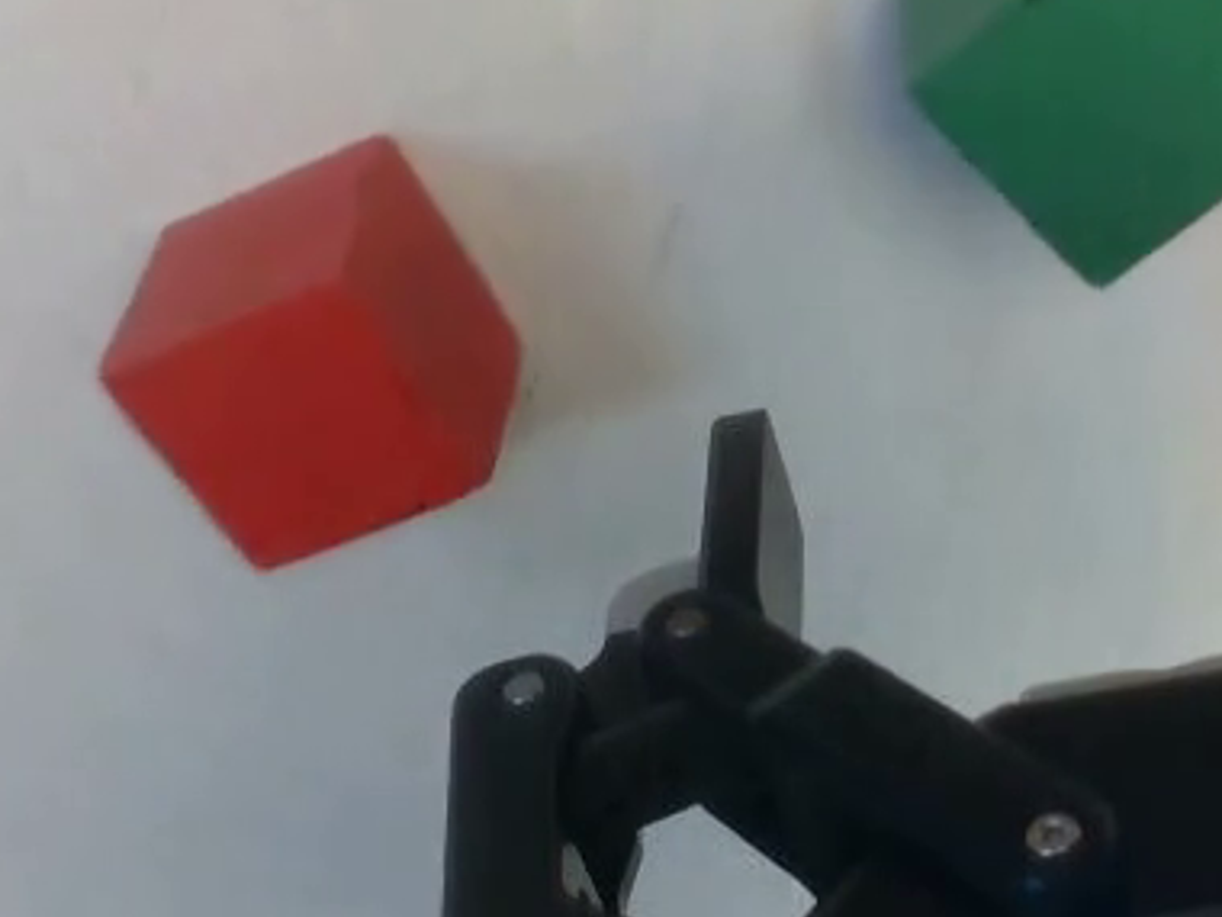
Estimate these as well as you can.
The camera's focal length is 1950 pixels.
Question: The red block at [316, 355]: how wide? Reply in plain English.
Answer: The red block at [316, 355] is approximately 0.067 m in width.

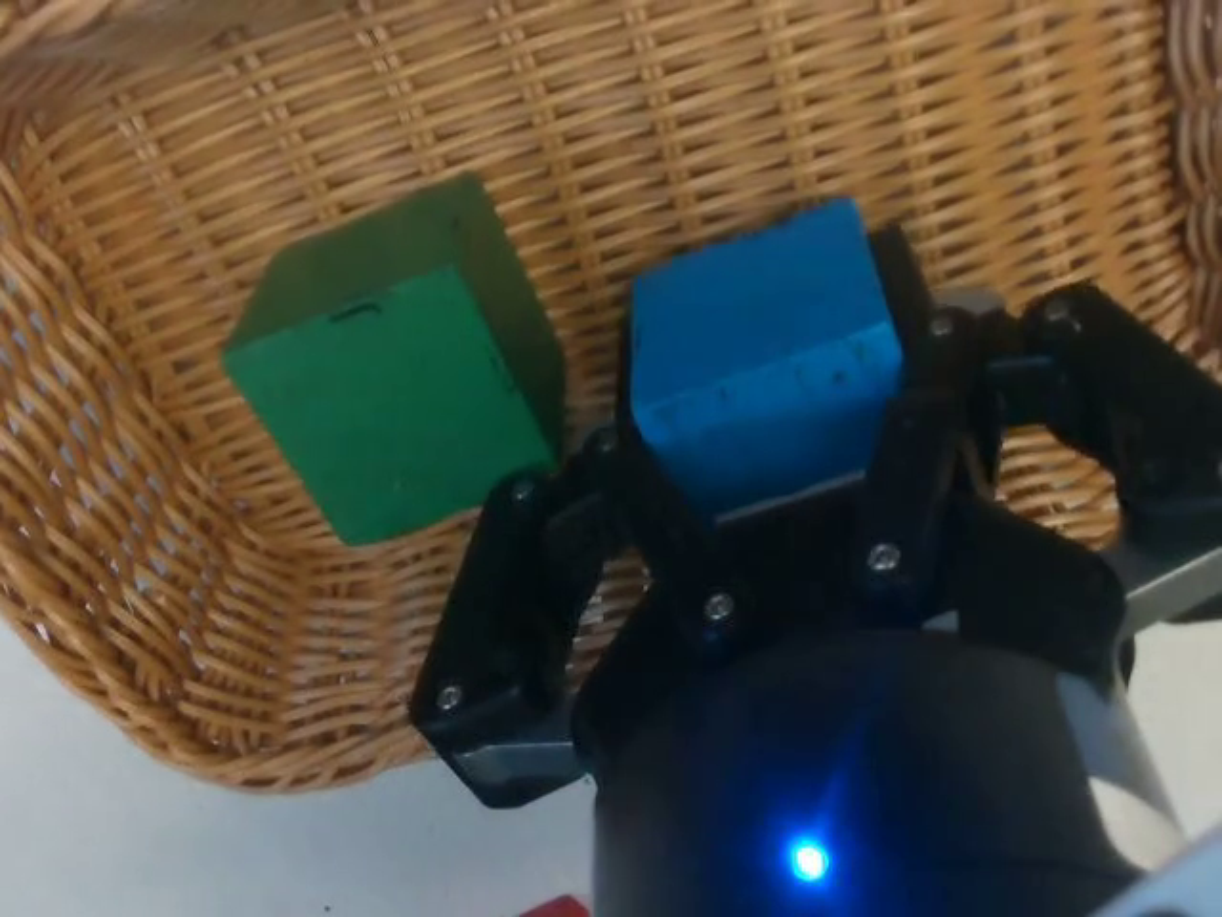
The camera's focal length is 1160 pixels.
Question: The green block at [392, 348]: how wide? Reply in plain English.
Answer: The green block at [392, 348] is approximately 0.064 m in width.

